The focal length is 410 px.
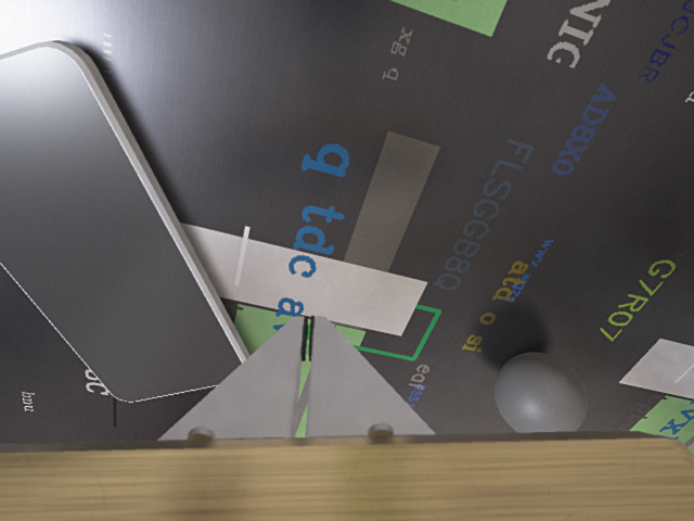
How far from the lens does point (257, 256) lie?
0.571 feet

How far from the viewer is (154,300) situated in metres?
0.17

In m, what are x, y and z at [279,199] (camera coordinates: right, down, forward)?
(-0.027, -0.024, 0.160)

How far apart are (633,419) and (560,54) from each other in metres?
0.21

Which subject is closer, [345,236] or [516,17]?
[516,17]

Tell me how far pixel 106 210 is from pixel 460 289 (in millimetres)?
148

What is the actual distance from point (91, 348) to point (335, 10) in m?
0.18

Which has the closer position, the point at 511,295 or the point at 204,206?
the point at 204,206

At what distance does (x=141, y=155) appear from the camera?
147 mm

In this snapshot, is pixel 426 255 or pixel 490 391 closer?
pixel 426 255

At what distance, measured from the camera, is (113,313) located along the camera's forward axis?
0.585 ft

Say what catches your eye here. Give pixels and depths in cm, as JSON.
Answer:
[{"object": "phone", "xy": [102, 233], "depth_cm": 15.8}, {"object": "ball", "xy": [540, 394], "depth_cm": 17.7}]

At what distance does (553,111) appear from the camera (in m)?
0.14

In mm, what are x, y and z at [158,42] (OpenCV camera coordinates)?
(-60, -69, 131)

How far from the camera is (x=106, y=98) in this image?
0.440 ft

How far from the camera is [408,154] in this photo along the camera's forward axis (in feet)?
0.50

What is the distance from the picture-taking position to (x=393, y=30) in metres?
0.13

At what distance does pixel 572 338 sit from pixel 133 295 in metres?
0.20
